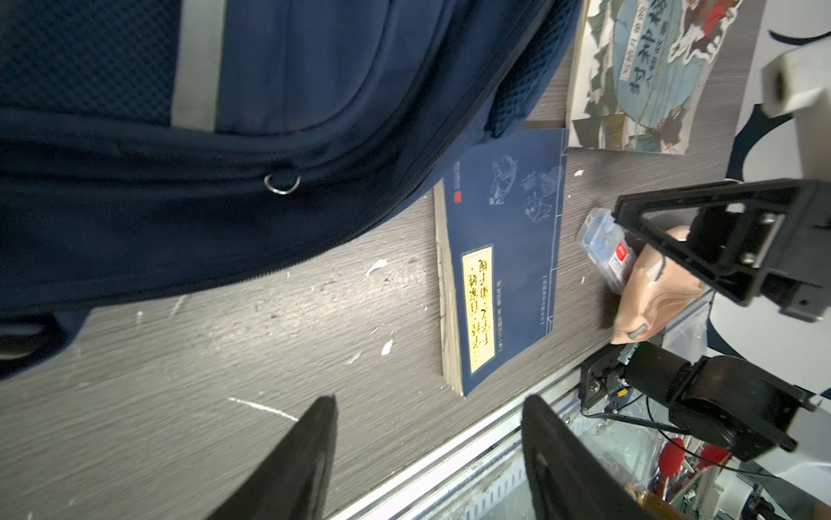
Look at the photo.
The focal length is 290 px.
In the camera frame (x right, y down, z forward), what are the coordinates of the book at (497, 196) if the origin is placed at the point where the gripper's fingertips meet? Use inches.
2.2, -3.5, 5.0

